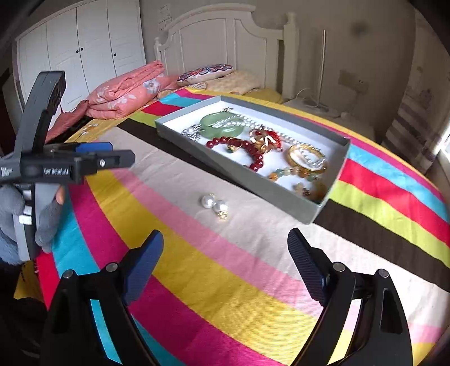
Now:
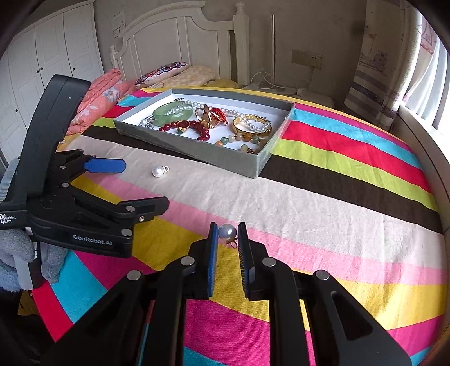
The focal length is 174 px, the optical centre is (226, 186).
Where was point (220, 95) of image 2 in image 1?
[273, 113]
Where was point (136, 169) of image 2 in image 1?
[177, 185]
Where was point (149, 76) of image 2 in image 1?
[193, 74]
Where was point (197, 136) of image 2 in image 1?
[250, 160]
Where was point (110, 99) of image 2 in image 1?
[150, 91]
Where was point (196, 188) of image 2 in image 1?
[246, 225]
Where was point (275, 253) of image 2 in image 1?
[314, 308]
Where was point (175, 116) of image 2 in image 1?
[225, 131]
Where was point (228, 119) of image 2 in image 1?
[283, 146]
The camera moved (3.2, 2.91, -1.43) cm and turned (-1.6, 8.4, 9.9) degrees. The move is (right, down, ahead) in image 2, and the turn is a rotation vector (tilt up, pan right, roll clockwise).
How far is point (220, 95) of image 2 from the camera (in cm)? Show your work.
Same point in image 1: (273, 113)
Lens distortion: too large to triangulate
Estimated depth ~ 31.4 cm
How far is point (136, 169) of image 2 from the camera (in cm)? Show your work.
Same point in image 1: (177, 185)
Lens distortion: too large to triangulate
Estimated depth ~ 20.9 cm
